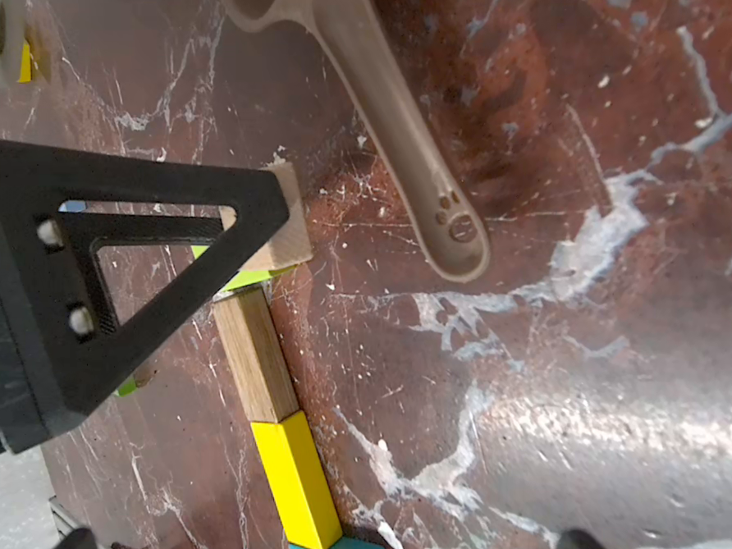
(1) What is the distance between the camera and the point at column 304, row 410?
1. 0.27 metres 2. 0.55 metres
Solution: 1. 0.27 metres
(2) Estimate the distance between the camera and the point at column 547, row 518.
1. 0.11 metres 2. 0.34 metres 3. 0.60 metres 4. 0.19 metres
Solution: 4. 0.19 metres
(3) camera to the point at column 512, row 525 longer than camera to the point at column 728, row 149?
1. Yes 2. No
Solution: 1. Yes
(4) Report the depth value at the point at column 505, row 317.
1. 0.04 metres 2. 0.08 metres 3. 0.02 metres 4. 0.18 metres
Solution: 4. 0.18 metres
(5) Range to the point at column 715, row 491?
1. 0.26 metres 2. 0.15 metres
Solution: 2. 0.15 metres
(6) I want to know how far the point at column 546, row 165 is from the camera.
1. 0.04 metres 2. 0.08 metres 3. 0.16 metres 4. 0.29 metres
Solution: 3. 0.16 metres
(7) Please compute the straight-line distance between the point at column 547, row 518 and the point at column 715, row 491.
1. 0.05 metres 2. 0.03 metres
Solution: 1. 0.05 metres
